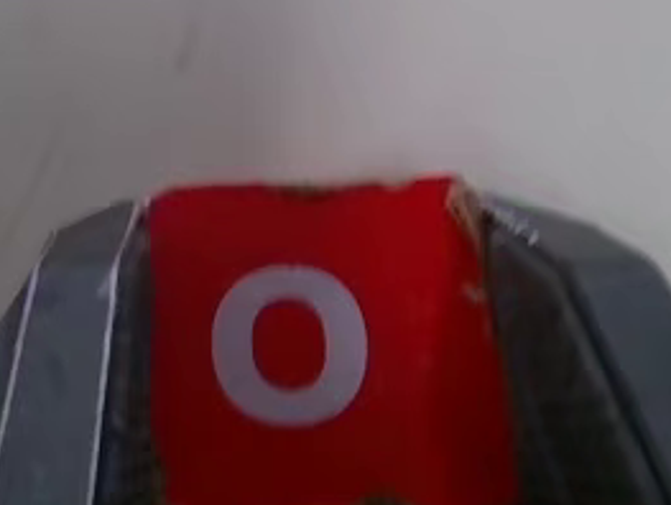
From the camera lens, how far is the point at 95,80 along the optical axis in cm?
10.6

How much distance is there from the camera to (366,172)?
0.350 feet

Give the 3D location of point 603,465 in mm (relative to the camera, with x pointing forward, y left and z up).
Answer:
(72, -17, -14)

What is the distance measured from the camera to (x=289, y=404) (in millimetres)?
95

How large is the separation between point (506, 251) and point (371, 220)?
0.014 metres

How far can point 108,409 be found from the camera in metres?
0.069

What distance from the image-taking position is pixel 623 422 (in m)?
0.070

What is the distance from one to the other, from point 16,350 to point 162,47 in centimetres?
4.6

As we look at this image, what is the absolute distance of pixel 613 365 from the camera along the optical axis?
0.074m

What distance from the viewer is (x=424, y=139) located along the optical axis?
109 mm

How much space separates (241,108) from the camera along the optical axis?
106 mm

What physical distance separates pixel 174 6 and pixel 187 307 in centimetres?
3.5

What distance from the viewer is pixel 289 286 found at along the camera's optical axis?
0.324 feet

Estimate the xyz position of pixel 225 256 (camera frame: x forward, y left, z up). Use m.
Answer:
(0.100, 0.011, 0.000)

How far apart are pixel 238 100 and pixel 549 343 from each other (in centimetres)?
4.2

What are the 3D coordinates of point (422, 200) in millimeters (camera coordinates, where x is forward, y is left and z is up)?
(102, -8, 5)

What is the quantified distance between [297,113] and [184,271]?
22 millimetres

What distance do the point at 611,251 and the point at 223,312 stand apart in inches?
1.36
